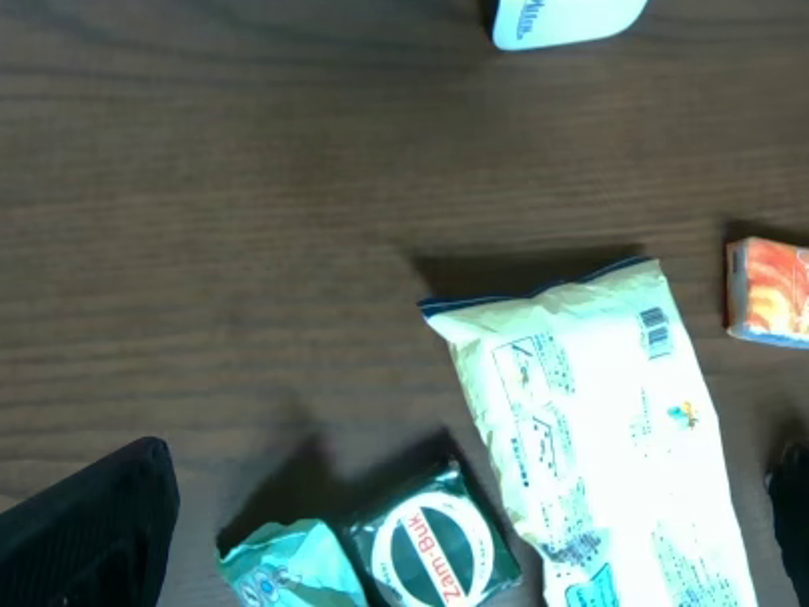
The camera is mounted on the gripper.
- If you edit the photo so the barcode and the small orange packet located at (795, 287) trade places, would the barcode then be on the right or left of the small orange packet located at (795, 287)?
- Right.
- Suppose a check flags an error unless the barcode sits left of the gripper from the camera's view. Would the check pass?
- No.
